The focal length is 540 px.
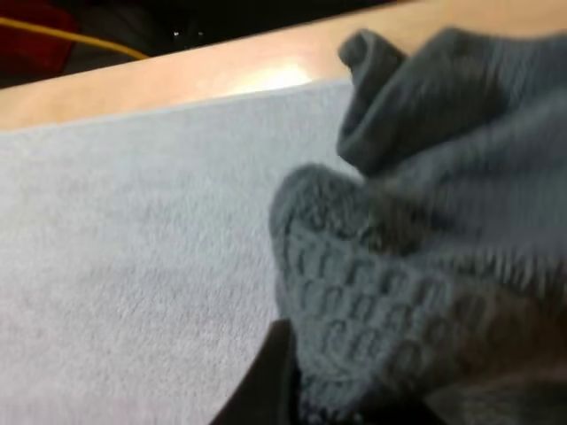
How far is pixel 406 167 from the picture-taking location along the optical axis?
318 millimetres

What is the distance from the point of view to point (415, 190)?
11.98 inches

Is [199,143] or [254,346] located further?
[199,143]

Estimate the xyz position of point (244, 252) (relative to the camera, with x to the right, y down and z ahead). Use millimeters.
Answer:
(-31, 22, 369)

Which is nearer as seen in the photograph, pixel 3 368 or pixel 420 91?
pixel 420 91

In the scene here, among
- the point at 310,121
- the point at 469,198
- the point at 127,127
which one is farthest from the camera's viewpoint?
the point at 127,127

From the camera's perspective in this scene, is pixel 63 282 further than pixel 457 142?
Yes

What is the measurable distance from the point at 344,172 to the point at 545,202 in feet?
0.408

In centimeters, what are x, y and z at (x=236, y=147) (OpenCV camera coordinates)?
(-4.0, -5.5, 40.4)

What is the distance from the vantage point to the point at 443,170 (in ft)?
0.998

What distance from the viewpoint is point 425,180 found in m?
0.305

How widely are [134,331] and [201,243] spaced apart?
0.257 feet

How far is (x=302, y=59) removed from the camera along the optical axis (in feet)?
1.333

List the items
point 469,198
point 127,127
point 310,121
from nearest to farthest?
point 469,198
point 310,121
point 127,127

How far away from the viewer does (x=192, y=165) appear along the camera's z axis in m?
0.417

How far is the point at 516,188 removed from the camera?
291 mm

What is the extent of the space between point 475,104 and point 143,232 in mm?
252

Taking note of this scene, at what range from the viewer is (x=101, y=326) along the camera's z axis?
39.7cm

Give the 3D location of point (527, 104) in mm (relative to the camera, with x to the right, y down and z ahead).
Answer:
(132, -64, 302)

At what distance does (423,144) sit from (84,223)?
0.915 ft

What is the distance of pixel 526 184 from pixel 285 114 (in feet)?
0.580

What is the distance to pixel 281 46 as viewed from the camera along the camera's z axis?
42.0cm

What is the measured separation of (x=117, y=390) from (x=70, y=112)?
0.869 feet
